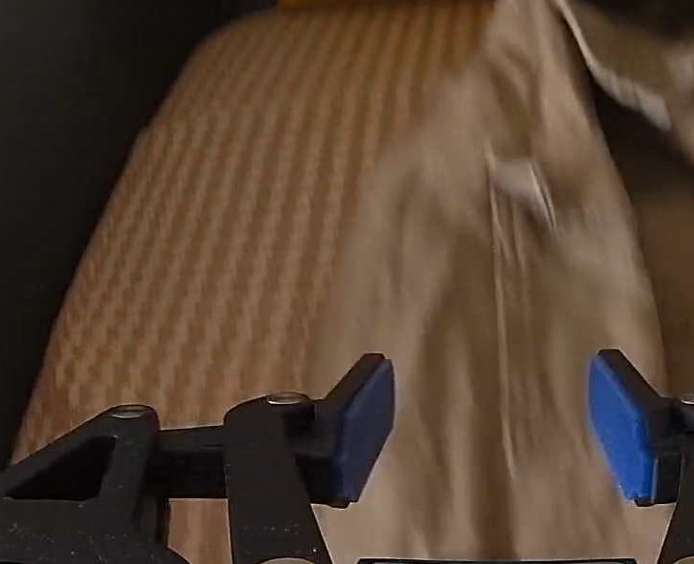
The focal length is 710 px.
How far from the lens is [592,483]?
218 mm

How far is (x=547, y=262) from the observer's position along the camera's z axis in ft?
0.940

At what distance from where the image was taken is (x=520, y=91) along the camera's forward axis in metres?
0.325

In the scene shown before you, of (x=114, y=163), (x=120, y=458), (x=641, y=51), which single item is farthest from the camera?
(x=114, y=163)

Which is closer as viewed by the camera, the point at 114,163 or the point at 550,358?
the point at 550,358

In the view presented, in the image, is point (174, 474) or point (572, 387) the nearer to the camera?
point (174, 474)

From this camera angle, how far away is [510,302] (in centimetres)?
27.4

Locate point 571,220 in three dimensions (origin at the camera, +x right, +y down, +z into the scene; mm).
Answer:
(97, -26, 296)

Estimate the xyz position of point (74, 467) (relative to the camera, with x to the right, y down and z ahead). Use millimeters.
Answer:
(-38, 26, 91)

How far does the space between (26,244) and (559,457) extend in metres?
0.334

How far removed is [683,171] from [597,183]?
0.050 meters

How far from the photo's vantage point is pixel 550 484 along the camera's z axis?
222 mm

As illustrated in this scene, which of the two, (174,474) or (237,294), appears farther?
(237,294)

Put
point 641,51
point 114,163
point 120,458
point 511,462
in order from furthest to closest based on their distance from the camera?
point 114,163, point 641,51, point 511,462, point 120,458

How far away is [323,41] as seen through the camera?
0.521m

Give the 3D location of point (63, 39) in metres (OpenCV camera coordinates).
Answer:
(-0.209, -0.162, 0.457)

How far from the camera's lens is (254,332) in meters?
0.343

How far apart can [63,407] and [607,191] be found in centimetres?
30.0

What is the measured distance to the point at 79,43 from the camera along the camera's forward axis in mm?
470

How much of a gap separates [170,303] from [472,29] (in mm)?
284

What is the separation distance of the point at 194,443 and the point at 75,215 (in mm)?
392

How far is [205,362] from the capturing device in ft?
1.109
